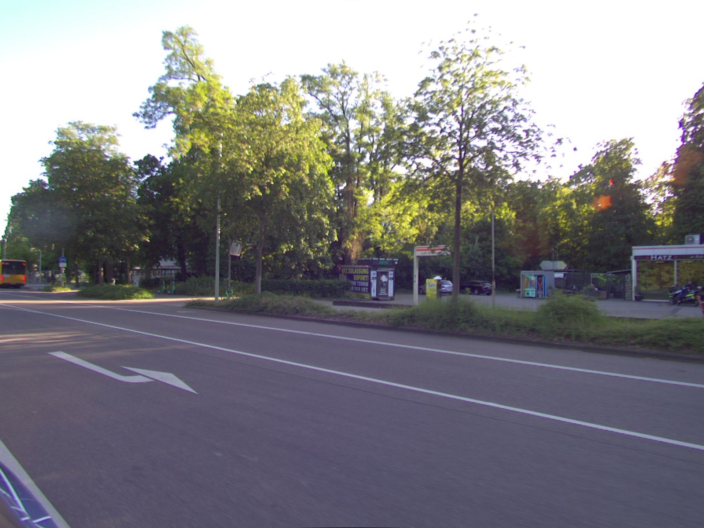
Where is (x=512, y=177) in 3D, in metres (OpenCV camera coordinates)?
(5.17, -2.71, 14.07)

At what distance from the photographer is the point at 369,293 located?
35.3 meters

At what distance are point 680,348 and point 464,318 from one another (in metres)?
5.04

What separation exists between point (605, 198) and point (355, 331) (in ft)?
149

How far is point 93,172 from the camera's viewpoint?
1296 inches

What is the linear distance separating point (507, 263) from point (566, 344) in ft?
139

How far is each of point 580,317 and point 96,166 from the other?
34013 mm

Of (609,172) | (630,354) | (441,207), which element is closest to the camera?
(630,354)

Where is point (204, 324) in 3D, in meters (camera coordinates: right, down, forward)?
(-4.82, 1.94, 14.43)

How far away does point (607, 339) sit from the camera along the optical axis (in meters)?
10.4

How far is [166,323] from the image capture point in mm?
14256

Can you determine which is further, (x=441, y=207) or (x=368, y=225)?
(x=368, y=225)

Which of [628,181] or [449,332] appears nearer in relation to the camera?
[449,332]

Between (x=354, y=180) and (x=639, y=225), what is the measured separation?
30.9 m

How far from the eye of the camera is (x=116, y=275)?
197 feet

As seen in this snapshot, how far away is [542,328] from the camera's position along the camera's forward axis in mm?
11471

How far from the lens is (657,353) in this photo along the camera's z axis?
30.8ft

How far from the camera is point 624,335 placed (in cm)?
1032

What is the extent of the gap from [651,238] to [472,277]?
62.3 feet

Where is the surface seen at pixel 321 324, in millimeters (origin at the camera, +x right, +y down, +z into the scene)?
(-1088, 2112, 15661)

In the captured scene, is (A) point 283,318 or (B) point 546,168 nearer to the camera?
(B) point 546,168

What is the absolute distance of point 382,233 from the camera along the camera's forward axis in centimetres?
4621

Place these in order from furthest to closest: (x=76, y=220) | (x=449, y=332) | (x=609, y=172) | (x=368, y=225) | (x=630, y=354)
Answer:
(x=609, y=172) > (x=368, y=225) > (x=76, y=220) > (x=449, y=332) > (x=630, y=354)
